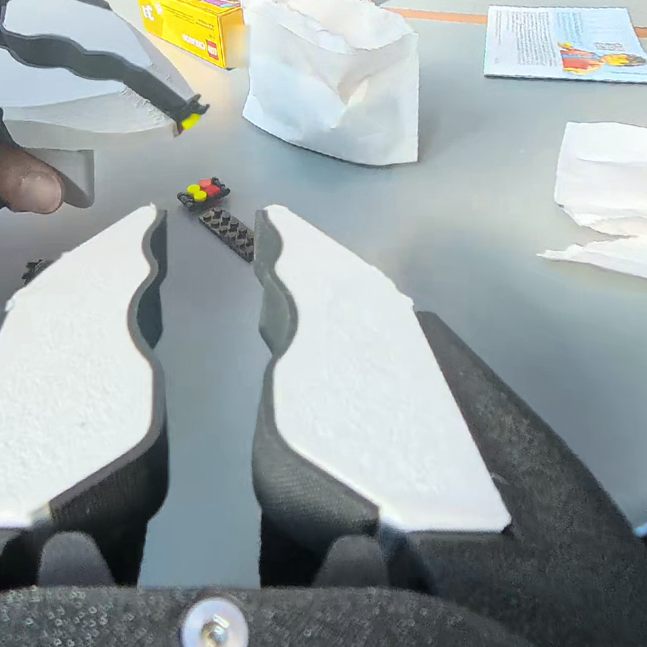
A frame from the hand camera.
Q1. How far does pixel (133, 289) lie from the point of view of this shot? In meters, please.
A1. 0.093 meters.

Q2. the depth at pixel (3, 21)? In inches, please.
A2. 6.8 inches.

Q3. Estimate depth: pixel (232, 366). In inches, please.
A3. 9.8 inches.

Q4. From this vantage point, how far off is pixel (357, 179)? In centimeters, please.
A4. 33.8 centimeters.

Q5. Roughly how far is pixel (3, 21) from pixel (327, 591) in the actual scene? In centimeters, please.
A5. 21.7 centimeters.

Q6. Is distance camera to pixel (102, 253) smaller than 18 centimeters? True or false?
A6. True.

